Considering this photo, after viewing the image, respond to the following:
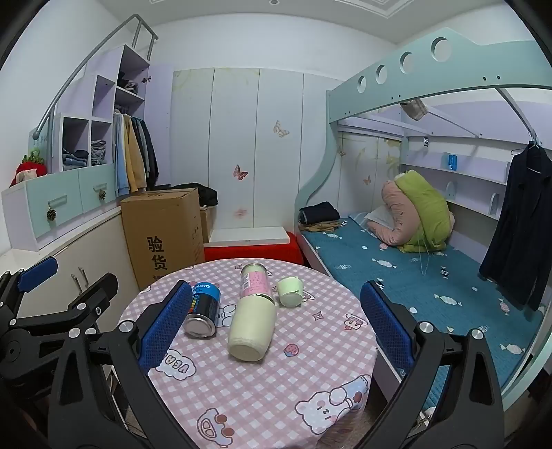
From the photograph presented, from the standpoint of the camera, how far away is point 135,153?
3.867 ft

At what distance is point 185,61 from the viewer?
4.538 ft

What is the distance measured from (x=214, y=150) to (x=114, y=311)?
1.451 metres

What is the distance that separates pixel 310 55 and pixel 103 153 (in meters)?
1.924

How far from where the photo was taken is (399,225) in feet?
4.475

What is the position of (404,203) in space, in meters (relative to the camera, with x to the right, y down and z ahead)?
(0.961, -0.143, 1.376)

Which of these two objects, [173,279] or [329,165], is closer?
[173,279]

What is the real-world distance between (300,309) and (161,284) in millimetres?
384

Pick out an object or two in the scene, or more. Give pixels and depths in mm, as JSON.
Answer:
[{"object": "pink label", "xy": [255, 283], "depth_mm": 439}, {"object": "bunk bed", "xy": [431, 276], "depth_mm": 994}, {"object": "cardboard box", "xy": [166, 235], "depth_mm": 1115}, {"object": "round table", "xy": [262, 390], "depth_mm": 251}, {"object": "red stool", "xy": [255, 250], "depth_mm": 1576}, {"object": "small pale green cup", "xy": [291, 292], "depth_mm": 439}]

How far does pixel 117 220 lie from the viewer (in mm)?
1012

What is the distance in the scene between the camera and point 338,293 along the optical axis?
0.503 metres

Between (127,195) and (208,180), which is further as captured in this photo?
(208,180)

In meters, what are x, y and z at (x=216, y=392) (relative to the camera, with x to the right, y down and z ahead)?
(-0.093, 0.263, 0.240)

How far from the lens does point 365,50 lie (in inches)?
60.93

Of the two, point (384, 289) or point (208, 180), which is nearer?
point (384, 289)

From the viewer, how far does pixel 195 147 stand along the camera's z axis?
165.9 centimetres

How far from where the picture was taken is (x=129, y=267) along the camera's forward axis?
43.96 inches

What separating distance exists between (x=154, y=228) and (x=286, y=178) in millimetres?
1199
